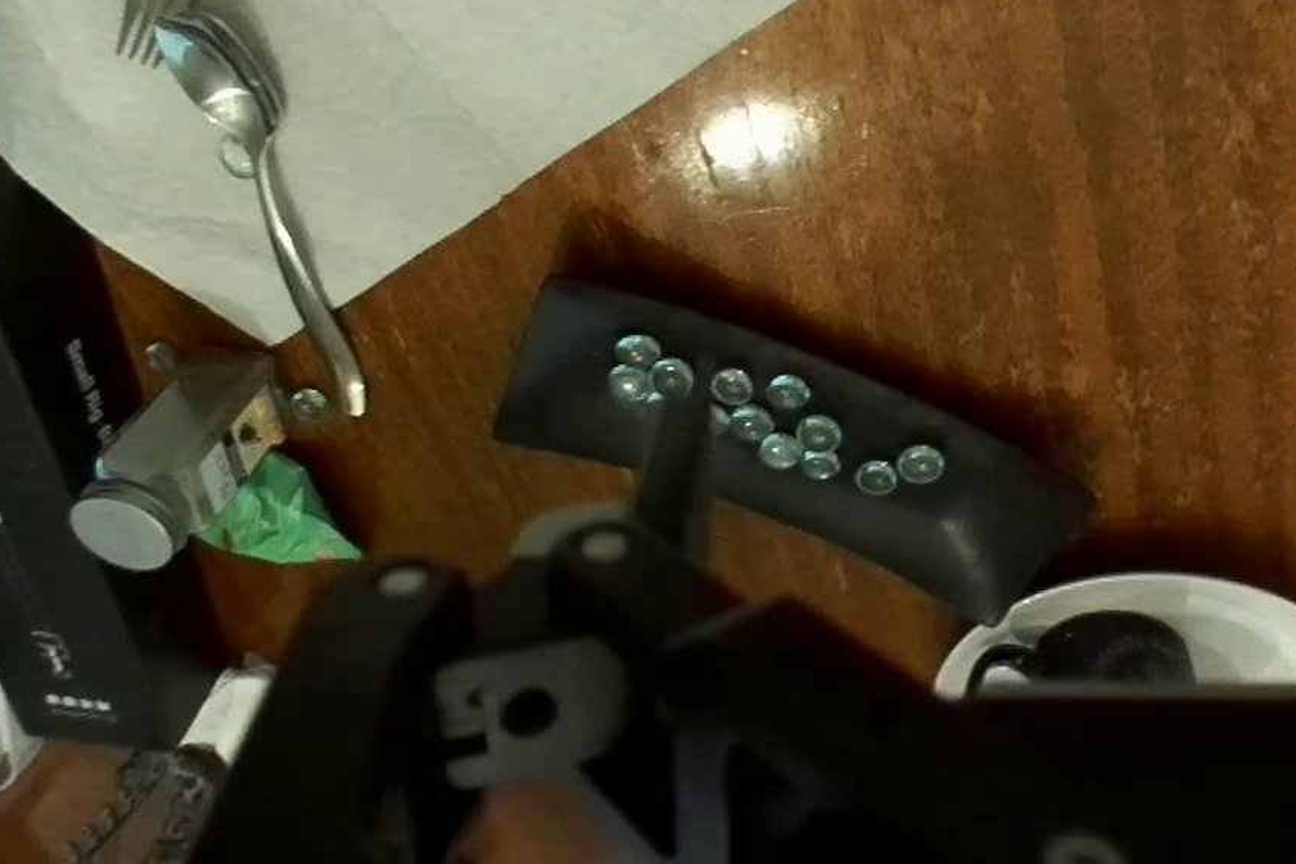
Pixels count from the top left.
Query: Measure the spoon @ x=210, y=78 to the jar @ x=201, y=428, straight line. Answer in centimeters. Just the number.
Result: 15.4
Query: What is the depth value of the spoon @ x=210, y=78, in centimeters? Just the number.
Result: 43.7
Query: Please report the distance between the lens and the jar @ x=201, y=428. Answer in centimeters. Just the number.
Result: 48.9
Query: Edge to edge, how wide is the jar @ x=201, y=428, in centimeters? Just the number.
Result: 5.5
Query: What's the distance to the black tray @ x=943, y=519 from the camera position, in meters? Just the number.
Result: 0.515
